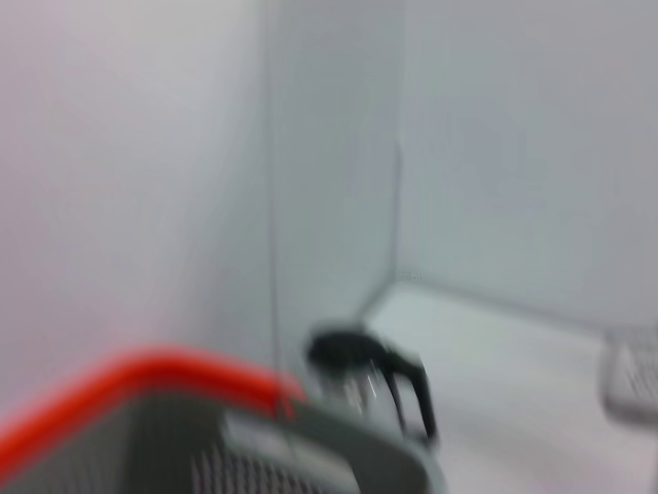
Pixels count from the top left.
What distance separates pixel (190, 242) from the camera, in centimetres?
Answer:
About 50.5 cm
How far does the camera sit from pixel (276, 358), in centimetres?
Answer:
About 66.7 cm
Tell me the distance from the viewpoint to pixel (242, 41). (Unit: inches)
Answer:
About 20.3 in
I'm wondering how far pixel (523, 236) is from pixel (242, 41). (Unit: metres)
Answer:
About 0.531 m
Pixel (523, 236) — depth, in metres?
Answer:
About 0.886 m
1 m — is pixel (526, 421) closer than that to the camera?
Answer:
Yep
